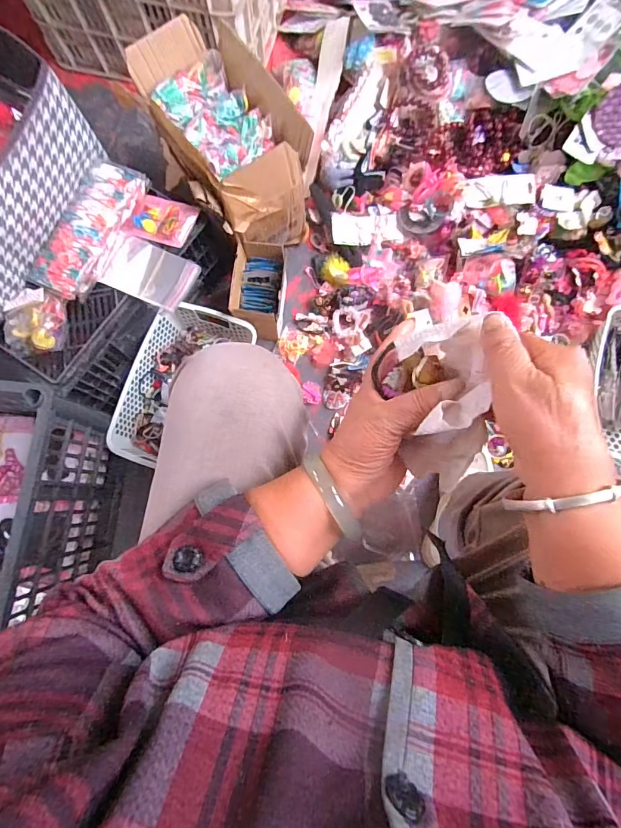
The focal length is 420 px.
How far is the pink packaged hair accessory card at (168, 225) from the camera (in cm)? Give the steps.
Endpoints: (133, 214), (191, 232)
Real size ≈ 10.0 cm
Size in pixels = sqrt((191 - 133)^2 + (232 - 214)^2) = 61 px
Distance from the camera = focal length * real size / size in pixels = 420 * 10.0 / 61 = 68.9 cm
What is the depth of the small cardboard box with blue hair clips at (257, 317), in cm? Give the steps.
Endpoints: (267, 244), (260, 340)
Real size ≈ 18.4 cm
Size in pixels = sqrt((267 - 260)^2 + (340 - 244)^2) = 96 px
Distance from the camera = focal length * real size / size in pixels = 420 * 18.4 / 96 = 80.5 cm
